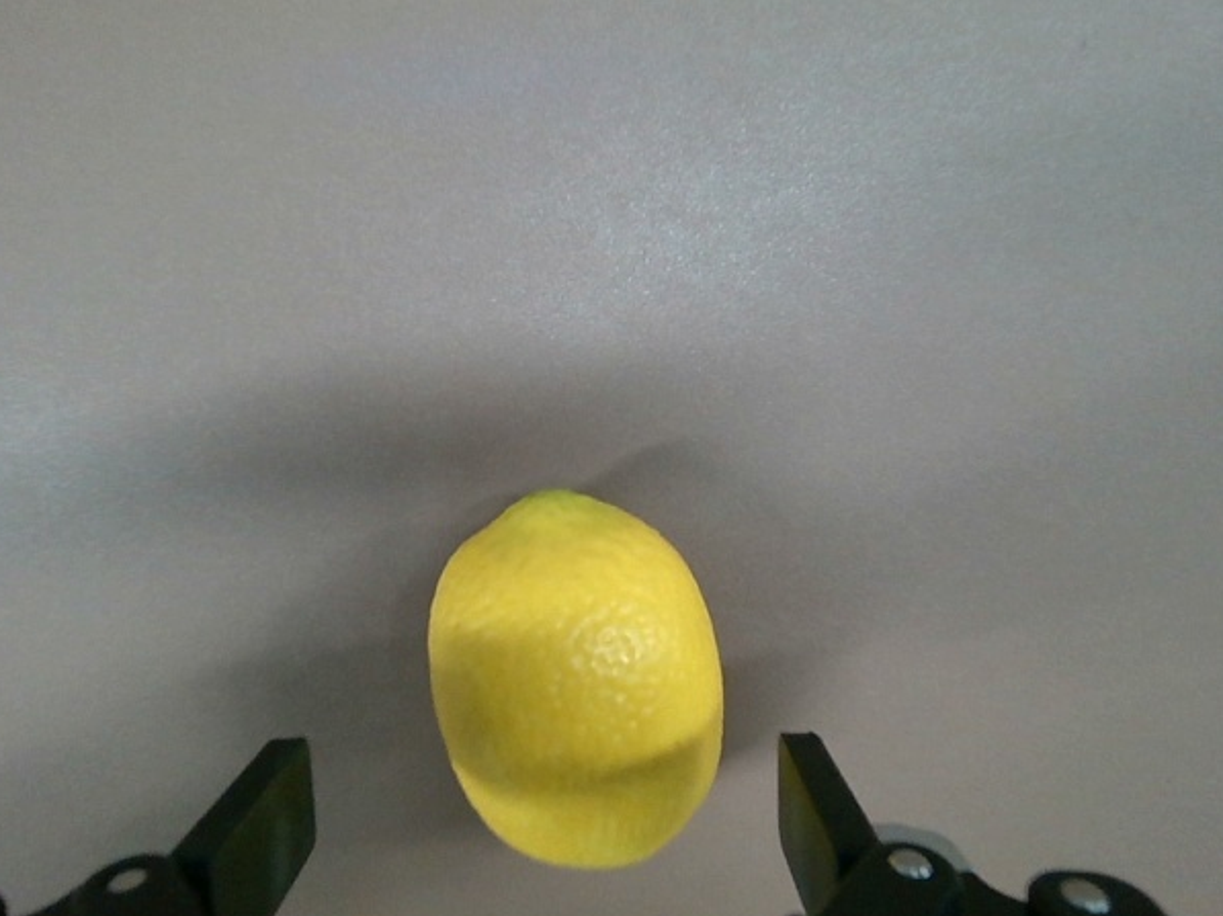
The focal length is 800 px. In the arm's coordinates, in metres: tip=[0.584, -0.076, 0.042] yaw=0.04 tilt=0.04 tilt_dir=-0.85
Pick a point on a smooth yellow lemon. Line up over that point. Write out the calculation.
Smooth yellow lemon: at (578, 677)
Going straight down, the gripper lands at: (547, 746)
Error right in the image ≈ 0.007 m
Error up in the image ≈ 0.017 m
Image right, in the arm's axes = (cos(yaw), sin(yaw)) = (cos(0.04), sin(0.04)) = (0.999, 0.040)
Image up, in the arm's axes = (-sin(yaw), cos(yaw)) = (-0.040, 0.999)
Move = error right × image right + error up × image up = 0.007 × (0.999, 0.040) + 0.017 × (-0.040, 0.999) = (0.006, 0.017) m
Target = tip + move = (0.584, -0.076) + (0.006, 0.017) = (0.590, -0.059) m
Length of the move = √(0.006² + 0.017²) = 0.018 m
Lined up before moving (within 0.02 m)? 0.018 < 0.02, so yes
